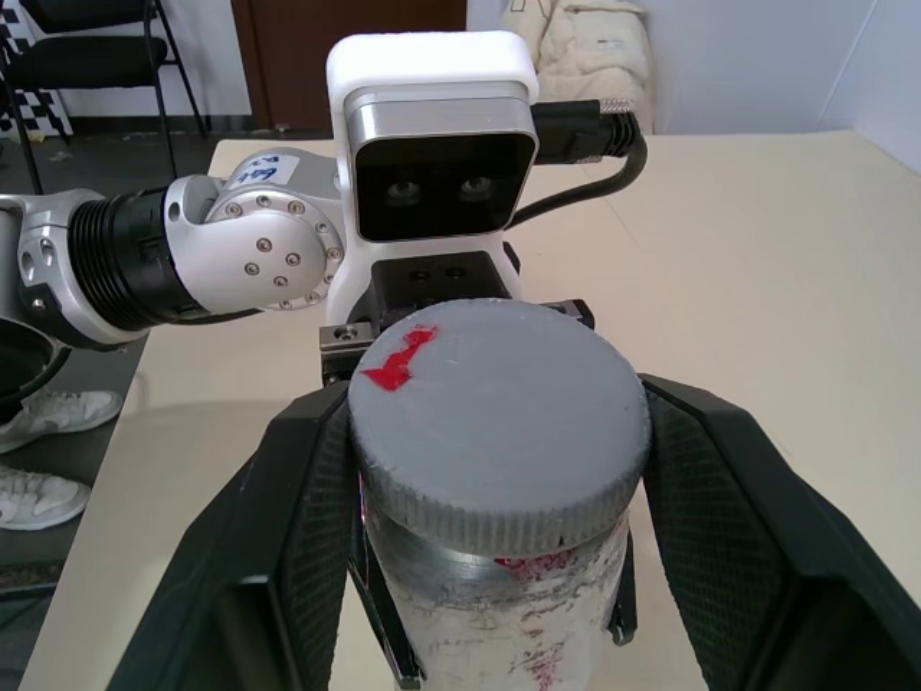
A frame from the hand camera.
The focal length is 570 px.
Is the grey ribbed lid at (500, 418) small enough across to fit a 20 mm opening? no
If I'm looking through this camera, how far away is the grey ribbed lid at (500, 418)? That's 0.086 m.
